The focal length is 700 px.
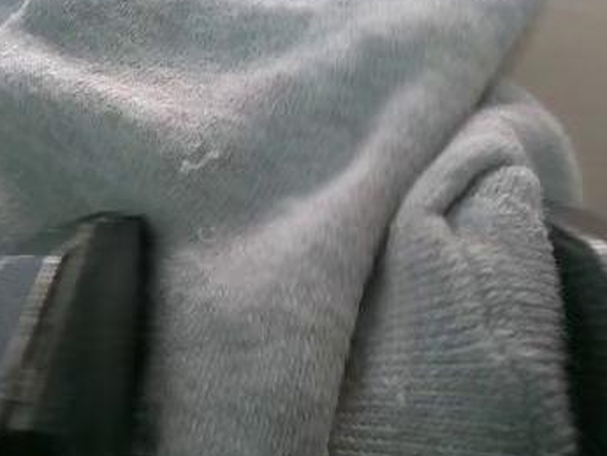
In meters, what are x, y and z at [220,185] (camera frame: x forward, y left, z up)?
(0.096, 0.012, 0.006)

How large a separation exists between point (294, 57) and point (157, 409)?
0.06 metres

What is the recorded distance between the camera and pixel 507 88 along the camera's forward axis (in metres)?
0.11

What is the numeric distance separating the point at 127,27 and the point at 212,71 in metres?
0.02

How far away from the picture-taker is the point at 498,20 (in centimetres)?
11.3

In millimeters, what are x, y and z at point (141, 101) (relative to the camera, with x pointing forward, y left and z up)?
(104, 25, 19)

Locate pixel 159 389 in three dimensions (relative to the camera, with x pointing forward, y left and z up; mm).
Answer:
(84, 18, -20)

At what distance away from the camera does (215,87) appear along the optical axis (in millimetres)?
108

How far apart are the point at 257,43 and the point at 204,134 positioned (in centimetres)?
2.4

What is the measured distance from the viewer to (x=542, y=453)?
0.07 meters

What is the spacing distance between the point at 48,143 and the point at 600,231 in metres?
0.08

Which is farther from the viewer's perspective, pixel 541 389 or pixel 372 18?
pixel 372 18

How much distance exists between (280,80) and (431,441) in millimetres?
57

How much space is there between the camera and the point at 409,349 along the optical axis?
0.08 meters

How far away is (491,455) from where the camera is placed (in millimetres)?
72

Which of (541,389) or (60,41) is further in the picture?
(60,41)

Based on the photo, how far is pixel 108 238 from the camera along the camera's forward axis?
0.274 ft

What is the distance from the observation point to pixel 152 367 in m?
0.09

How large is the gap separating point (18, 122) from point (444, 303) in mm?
68

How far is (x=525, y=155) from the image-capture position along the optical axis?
0.316ft

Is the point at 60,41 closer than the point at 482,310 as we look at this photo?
No
